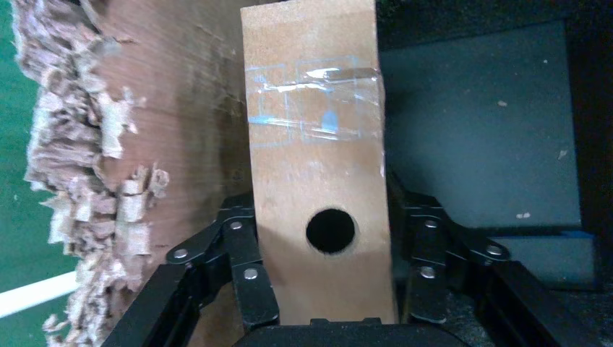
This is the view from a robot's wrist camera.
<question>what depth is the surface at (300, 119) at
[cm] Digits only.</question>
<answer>12.9</answer>
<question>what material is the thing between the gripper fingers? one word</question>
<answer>cardboard</answer>
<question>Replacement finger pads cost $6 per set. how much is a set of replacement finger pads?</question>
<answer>$6 per set</answer>
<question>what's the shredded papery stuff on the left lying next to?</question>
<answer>a brown surface</answer>
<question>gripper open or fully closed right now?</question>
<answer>partly open</answer>
